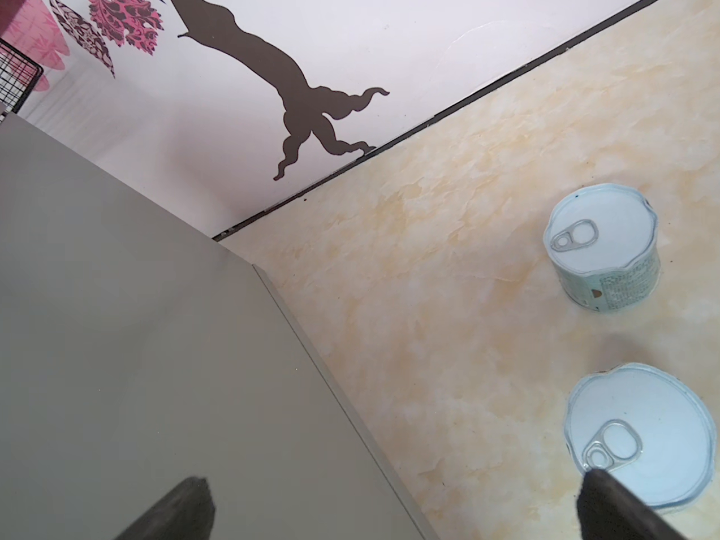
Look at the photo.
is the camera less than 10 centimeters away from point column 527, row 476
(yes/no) no
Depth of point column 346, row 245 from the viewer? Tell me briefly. Maybe 53.2 centimeters.
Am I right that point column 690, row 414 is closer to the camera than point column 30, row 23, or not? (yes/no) yes
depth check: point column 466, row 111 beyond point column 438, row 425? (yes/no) yes
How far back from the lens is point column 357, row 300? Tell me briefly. Depth: 47.2 centimeters.
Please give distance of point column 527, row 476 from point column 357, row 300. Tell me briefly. Roughly 26.0 centimeters.
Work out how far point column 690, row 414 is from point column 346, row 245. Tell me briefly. They're about 40.9 centimeters apart.
